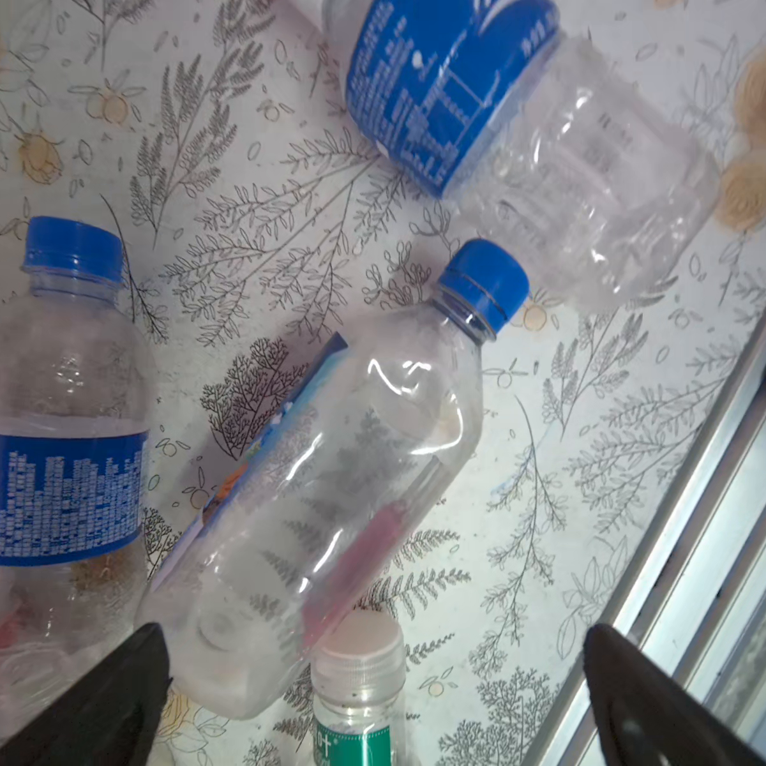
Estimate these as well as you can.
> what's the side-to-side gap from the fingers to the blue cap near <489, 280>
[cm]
right by 4.0
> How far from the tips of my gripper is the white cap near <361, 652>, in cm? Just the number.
9.3
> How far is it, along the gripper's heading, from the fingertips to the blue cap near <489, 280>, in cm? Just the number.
8.9
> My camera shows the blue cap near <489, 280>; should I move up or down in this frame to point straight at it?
up
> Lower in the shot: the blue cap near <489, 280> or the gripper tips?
the gripper tips
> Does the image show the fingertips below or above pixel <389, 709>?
above
